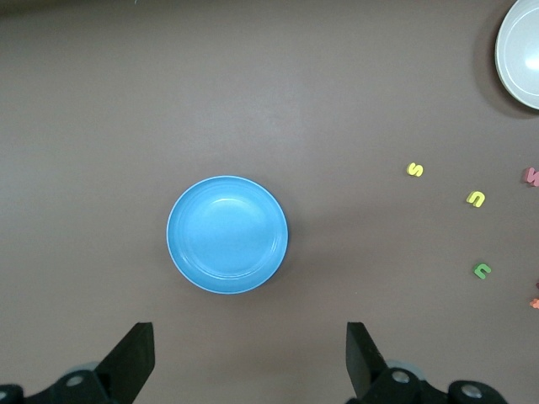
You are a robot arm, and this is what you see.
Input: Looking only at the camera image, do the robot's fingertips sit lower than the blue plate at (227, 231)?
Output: yes
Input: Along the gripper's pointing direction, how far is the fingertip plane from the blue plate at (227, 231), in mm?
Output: 385
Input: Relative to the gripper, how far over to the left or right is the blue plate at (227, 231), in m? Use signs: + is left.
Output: 0.065
